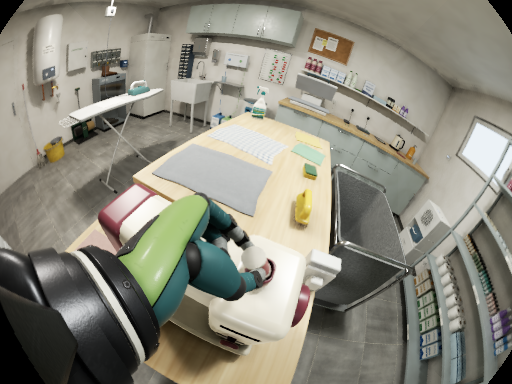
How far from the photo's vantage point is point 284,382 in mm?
259

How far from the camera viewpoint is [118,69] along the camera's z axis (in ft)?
7.105

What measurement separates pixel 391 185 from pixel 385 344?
2054 mm

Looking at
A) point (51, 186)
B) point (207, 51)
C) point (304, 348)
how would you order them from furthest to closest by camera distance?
point (207, 51) → point (51, 186) → point (304, 348)

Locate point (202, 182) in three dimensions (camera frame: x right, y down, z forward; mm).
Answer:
(-197, -35, 647)

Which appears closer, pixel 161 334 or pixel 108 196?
pixel 161 334

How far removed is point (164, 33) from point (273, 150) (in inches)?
150.22

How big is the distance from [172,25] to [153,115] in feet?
6.520

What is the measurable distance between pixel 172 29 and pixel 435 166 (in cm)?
514.7

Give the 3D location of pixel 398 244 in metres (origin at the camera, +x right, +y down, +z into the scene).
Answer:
(0.852, 0.314, 0.818)

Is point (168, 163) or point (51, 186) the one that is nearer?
point (168, 163)

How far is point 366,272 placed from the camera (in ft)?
2.479

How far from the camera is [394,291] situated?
1.329 m

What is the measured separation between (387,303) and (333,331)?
741mm

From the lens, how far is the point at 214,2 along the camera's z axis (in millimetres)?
1817

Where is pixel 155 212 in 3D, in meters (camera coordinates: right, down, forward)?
(-0.158, 0.032, 0.254)

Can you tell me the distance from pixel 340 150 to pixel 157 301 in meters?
2.467

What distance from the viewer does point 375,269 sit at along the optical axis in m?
0.725

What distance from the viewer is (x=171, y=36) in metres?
2.326

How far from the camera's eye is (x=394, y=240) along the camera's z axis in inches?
34.37

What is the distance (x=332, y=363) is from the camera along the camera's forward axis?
0.797 metres

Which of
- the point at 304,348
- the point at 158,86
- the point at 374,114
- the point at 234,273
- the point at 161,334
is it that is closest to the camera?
the point at 234,273
